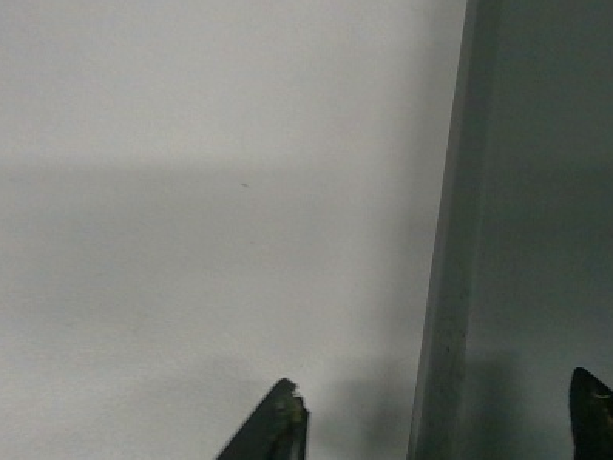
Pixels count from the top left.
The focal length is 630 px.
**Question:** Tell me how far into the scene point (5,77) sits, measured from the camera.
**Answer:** 0.166 metres

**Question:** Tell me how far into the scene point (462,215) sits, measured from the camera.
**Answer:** 0.132 metres

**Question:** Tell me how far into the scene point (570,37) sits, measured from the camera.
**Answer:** 0.144 metres

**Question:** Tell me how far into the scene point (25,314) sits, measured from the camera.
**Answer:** 0.142 metres

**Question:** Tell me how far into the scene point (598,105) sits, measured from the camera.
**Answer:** 0.137 metres

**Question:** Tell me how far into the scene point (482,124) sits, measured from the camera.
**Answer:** 0.140 metres

